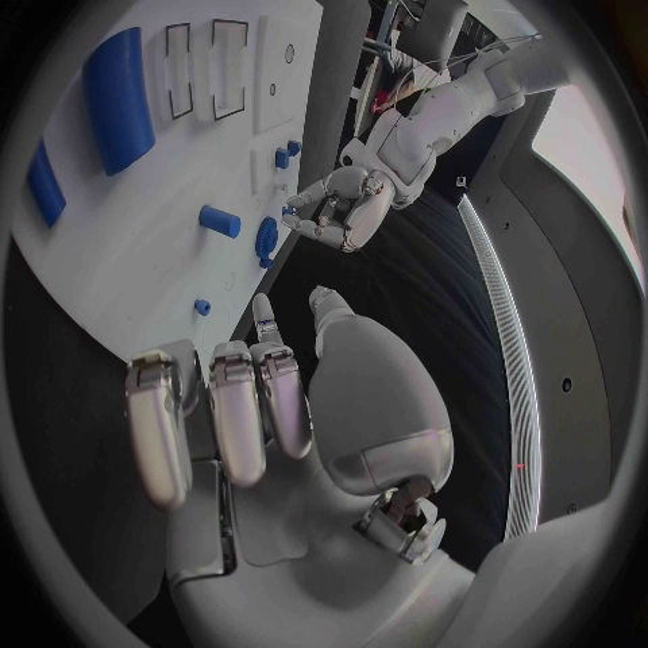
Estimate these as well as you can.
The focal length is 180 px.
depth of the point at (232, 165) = 151 mm
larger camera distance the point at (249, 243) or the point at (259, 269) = the point at (259, 269)
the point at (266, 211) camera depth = 270 mm
